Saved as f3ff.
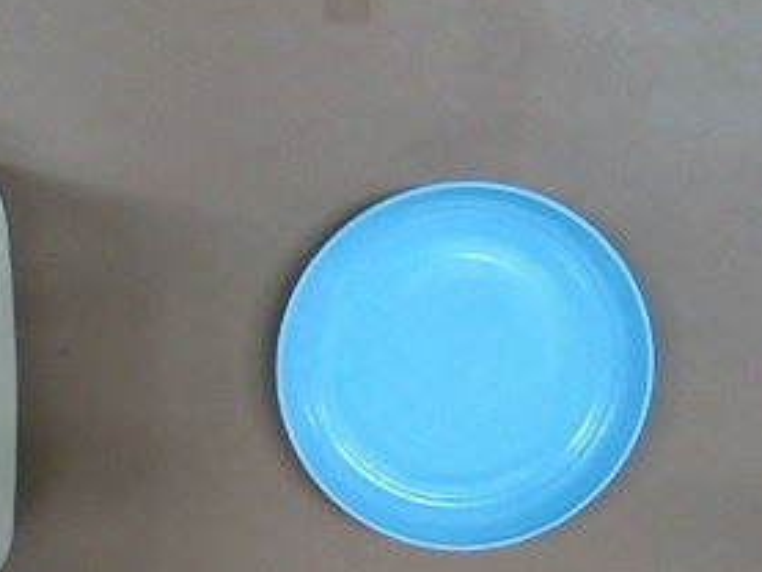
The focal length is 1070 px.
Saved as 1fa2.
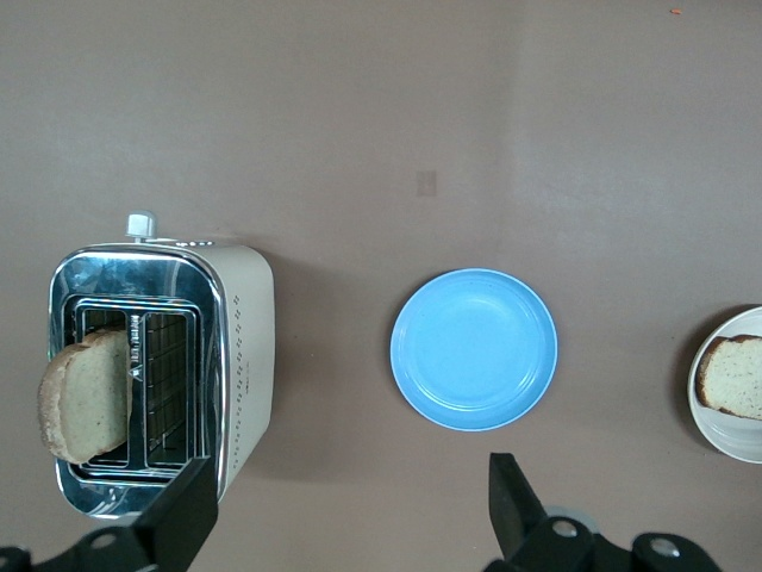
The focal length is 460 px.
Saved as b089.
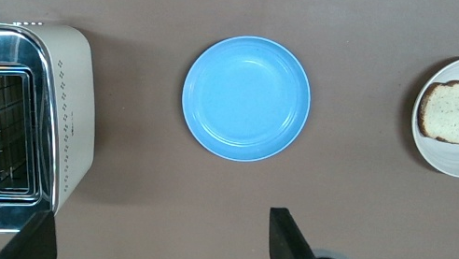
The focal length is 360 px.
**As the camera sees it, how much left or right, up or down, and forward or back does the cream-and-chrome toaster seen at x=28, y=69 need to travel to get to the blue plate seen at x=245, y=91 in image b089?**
right: 26.7 centimetres / down: 2.9 centimetres / forward: 18.0 centimetres

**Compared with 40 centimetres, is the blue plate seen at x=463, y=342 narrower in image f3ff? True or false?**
true

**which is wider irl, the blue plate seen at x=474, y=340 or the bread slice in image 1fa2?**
the blue plate

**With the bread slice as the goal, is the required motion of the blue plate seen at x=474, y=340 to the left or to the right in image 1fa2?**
left

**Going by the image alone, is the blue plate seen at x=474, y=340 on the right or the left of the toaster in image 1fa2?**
right

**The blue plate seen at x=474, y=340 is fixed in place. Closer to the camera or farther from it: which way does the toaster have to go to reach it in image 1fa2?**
farther

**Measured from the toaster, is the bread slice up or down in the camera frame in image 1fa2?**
down

